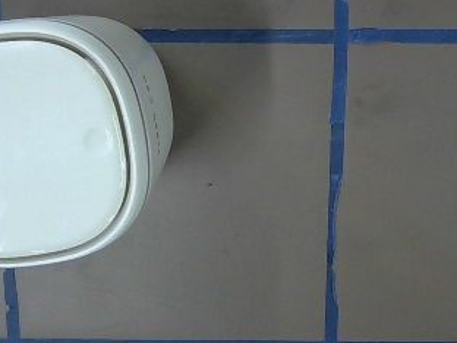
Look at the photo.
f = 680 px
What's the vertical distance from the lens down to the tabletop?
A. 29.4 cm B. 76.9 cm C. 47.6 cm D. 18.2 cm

C

